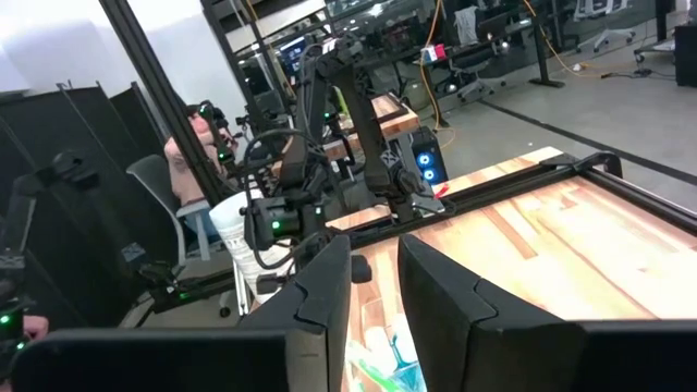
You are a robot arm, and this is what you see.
1. how far past the surface at x=408, y=218 is the surface at x=443, y=126, depth-wise
3.19 m.
2. how far past the surface at x=377, y=261 is the surface at x=172, y=21, depth-wise
2.69 m.
3. how far past the surface at x=110, y=73 is the surface at x=473, y=57, depth-wise
0.90 m.
4. Camera distance of the surface at x=433, y=25?
3.80 m.
5. How far apart are the surface at x=408, y=218 and the surface at x=377, y=261 in real space, point to point?
0.12 m.
6. how far away is the surface at x=473, y=57 from the surface at x=172, y=21
3.34 m.
